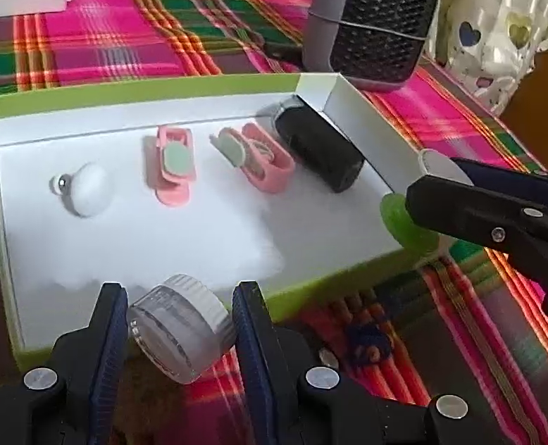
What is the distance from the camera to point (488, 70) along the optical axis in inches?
30.73

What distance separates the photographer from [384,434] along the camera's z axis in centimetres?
7.3

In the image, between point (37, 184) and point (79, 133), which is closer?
point (37, 184)

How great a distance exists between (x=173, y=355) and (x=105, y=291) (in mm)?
24

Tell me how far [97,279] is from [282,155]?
125 mm

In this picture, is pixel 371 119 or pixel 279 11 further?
pixel 279 11

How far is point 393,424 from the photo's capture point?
0.076 meters

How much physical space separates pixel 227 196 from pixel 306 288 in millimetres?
85

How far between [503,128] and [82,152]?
44.2 cm

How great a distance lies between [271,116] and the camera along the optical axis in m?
0.297

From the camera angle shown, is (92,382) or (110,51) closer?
(92,382)

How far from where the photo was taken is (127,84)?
0.719 ft

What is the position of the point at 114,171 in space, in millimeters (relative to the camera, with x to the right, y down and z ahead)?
(-85, -27, 219)

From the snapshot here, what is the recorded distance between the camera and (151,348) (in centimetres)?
10.7

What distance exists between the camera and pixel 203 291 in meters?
0.111

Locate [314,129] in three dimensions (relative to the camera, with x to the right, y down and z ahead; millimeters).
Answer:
(26, -56, 260)

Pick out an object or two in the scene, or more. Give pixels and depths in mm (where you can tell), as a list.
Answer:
- green-sided white cardboard box [179, 249]: 202 mm
- small clear ribbed-cap jar [179, 327]

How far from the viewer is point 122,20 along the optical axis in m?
0.349
